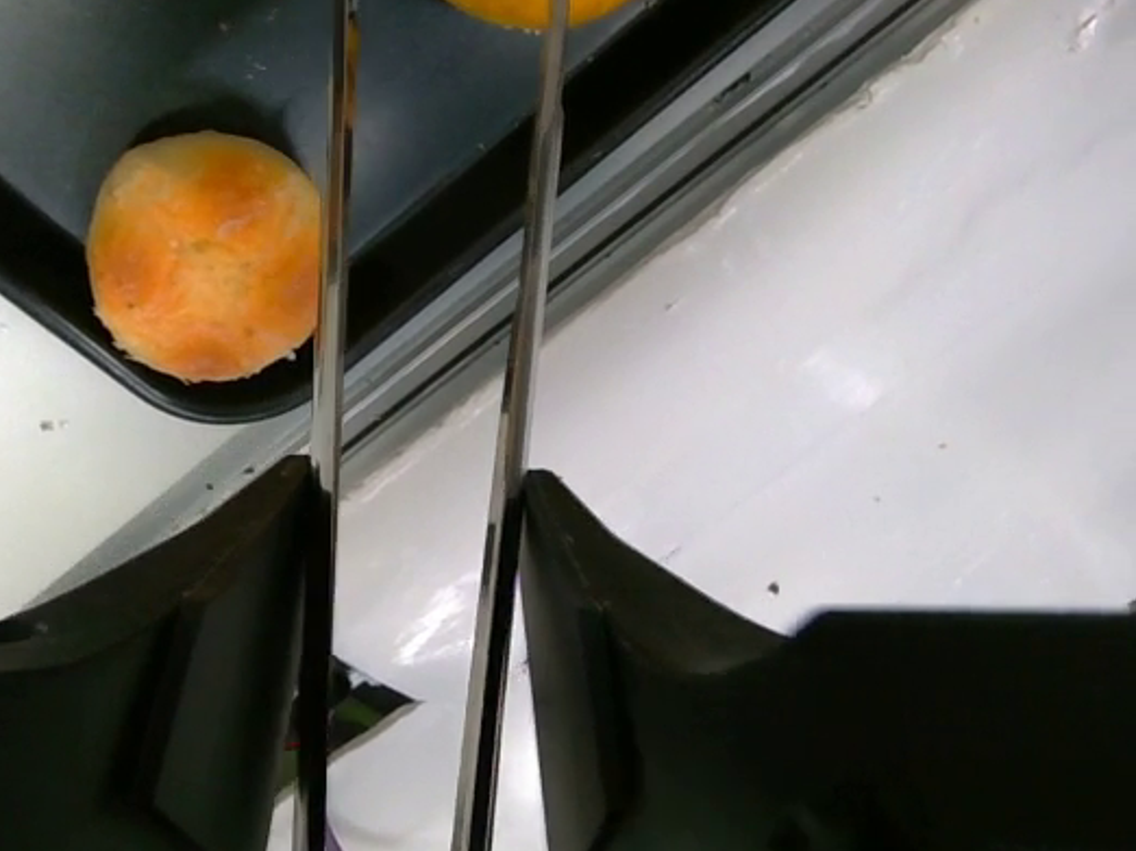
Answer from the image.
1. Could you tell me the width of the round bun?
0.059 m
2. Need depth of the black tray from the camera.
0.206 m
